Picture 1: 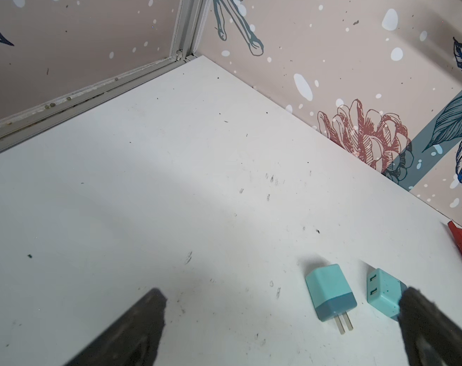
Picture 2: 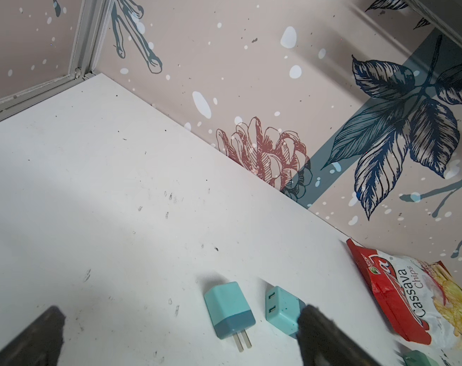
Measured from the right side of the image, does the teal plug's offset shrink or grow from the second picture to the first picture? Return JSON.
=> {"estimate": "shrink"}
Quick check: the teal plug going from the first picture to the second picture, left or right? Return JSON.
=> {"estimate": "left"}
